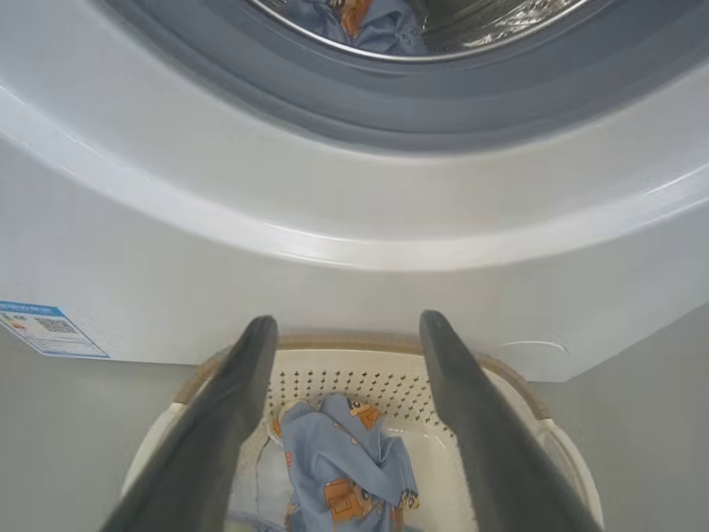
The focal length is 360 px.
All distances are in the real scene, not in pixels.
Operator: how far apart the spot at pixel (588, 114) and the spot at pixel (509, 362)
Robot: approx. 27.6 cm
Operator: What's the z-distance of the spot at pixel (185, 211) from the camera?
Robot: approx. 20.6 cm
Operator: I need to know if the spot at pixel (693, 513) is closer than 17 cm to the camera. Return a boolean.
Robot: false
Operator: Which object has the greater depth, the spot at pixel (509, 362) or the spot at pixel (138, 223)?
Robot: the spot at pixel (509, 362)
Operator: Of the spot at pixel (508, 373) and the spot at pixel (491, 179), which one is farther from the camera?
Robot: the spot at pixel (508, 373)
